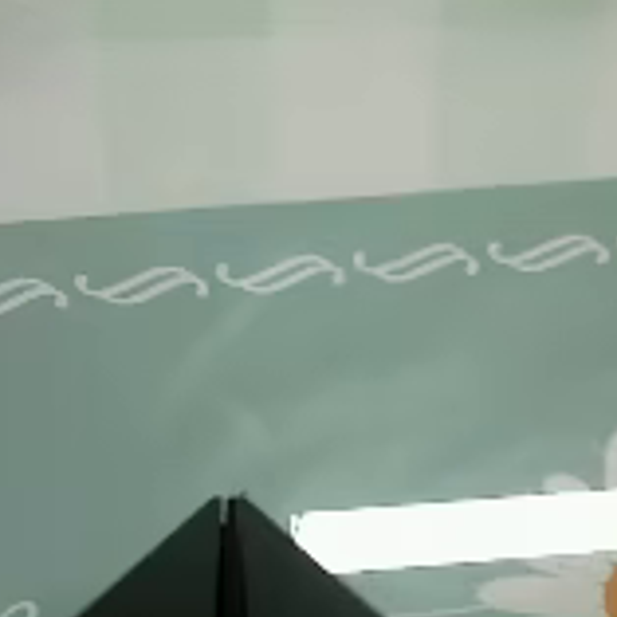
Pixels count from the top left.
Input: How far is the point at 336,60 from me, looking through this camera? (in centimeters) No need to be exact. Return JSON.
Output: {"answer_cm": 25}
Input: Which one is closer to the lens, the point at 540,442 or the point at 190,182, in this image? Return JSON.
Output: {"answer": "point at 190,182"}
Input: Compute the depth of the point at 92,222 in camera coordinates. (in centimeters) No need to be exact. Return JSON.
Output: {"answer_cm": 24}
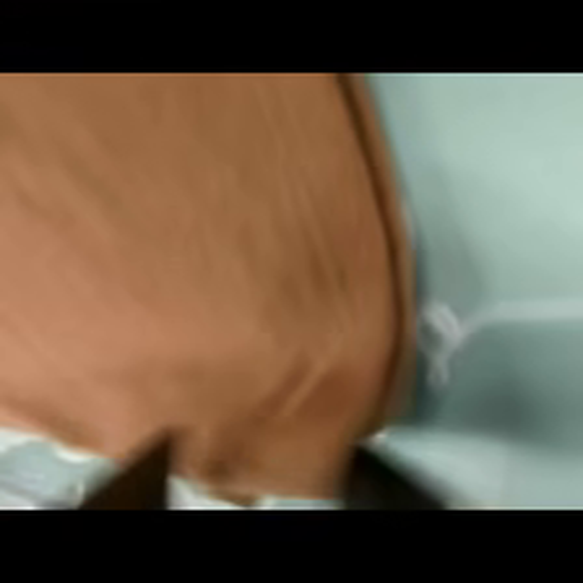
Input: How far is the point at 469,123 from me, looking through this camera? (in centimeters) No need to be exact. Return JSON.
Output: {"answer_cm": 12}
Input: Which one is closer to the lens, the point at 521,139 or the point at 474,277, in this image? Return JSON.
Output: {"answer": "point at 521,139"}
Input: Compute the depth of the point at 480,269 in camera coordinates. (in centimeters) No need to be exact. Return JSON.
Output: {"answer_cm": 13}
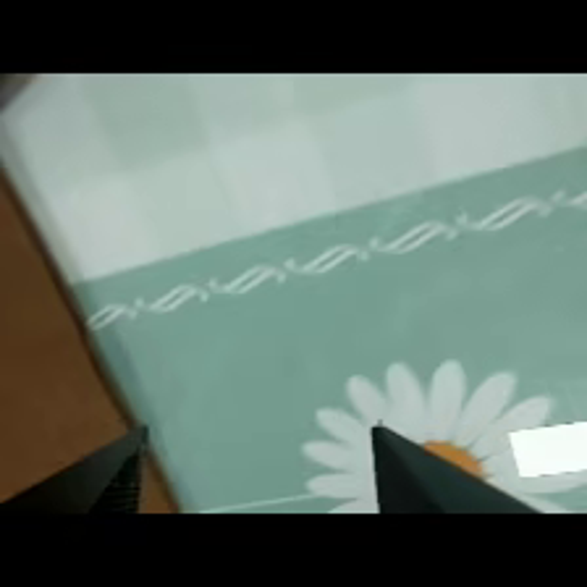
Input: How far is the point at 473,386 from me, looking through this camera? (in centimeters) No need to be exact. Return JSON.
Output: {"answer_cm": 28}
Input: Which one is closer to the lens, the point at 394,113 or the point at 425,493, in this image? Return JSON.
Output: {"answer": "point at 425,493"}
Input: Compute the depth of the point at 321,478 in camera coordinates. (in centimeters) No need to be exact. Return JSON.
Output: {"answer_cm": 31}
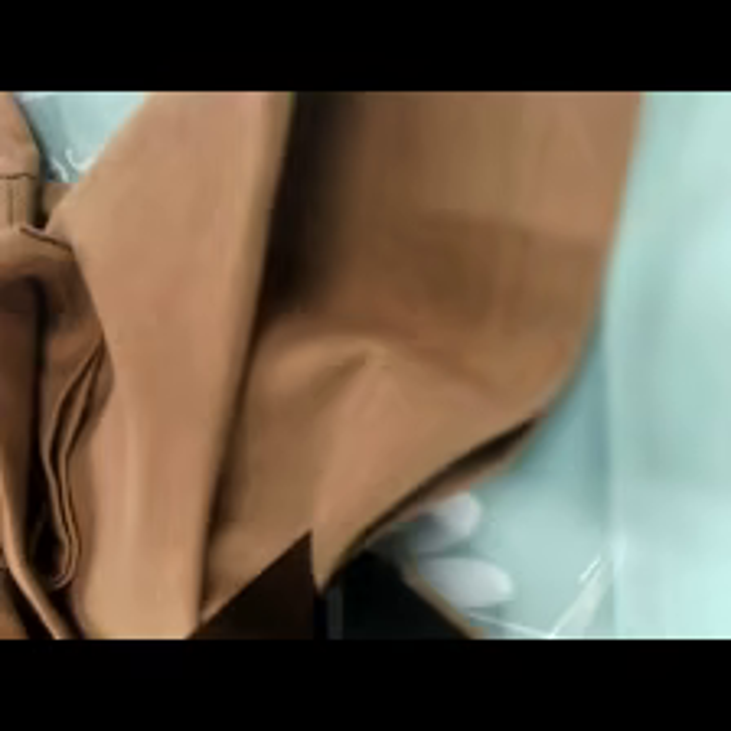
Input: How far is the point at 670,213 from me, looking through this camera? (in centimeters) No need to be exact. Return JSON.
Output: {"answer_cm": 13}
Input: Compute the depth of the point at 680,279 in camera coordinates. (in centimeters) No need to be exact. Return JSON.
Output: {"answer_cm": 13}
